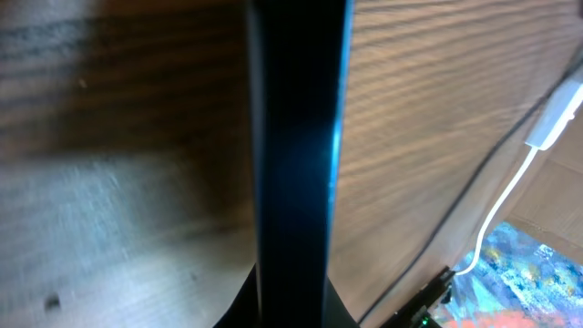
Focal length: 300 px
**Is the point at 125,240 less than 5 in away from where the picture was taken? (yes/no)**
yes

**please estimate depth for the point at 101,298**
roughly 9.9 cm

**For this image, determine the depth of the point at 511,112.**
roughly 30.4 cm

